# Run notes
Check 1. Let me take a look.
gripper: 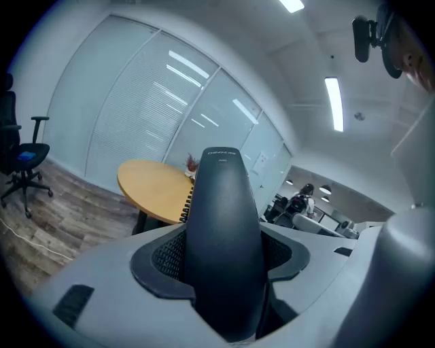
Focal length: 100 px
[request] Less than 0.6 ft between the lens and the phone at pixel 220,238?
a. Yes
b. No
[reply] a
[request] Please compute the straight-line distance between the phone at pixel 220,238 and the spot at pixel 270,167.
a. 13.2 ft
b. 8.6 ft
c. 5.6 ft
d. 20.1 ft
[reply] b
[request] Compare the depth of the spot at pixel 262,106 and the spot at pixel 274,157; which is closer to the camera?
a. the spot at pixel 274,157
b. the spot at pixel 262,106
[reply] b
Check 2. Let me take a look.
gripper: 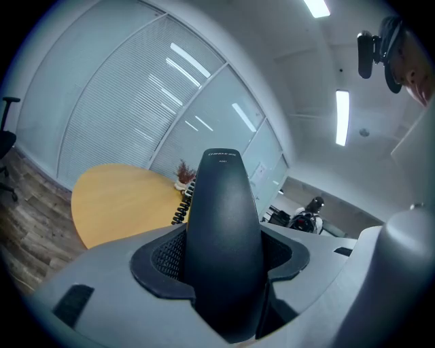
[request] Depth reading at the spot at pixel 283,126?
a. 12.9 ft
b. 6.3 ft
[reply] b
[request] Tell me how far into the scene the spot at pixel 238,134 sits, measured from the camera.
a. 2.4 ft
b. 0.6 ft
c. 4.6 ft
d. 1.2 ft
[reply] c
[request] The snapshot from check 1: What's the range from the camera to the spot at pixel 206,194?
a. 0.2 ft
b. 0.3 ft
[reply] b
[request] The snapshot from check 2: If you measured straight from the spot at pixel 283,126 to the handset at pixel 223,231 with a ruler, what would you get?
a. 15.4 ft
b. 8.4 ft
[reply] b
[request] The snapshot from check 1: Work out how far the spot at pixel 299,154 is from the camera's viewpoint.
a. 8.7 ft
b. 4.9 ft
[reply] a
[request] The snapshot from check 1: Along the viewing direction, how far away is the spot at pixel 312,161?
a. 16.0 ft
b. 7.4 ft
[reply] b
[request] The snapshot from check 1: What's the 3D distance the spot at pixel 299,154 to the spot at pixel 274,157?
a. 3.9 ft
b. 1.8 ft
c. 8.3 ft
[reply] a
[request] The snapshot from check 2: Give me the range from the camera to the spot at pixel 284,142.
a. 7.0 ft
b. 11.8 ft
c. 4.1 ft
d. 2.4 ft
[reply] a
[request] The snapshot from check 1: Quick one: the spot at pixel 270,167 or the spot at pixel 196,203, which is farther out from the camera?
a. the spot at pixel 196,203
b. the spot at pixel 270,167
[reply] b
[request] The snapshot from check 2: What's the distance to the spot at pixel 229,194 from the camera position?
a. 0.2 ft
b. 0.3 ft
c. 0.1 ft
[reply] b
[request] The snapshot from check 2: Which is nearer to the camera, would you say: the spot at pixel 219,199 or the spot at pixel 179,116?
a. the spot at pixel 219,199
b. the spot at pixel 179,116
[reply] a
